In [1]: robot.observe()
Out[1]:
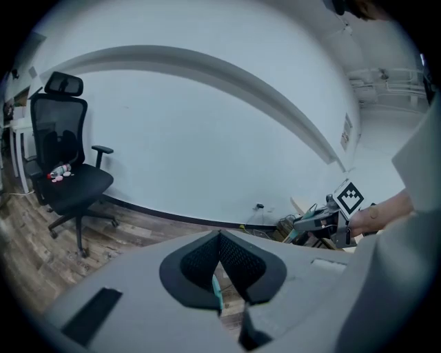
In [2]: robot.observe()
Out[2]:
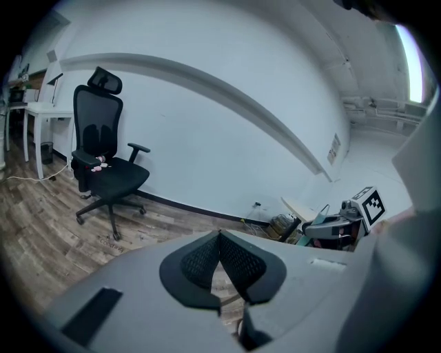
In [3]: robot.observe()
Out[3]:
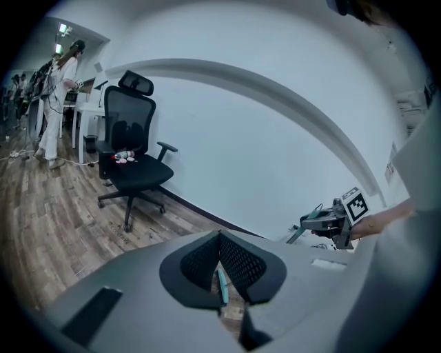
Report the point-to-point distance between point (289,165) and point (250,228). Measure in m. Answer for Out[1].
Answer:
approx. 0.979 m
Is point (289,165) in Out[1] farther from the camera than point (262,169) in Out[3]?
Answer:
yes
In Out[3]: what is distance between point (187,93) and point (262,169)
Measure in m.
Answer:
approx. 1.062 m
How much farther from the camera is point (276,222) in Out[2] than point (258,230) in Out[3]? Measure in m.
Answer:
0.497 m
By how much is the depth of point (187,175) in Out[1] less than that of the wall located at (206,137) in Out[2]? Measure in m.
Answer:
0.145 m
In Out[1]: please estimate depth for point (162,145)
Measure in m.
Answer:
approx. 0.775 m
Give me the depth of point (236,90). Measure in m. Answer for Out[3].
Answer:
approx. 0.775 m
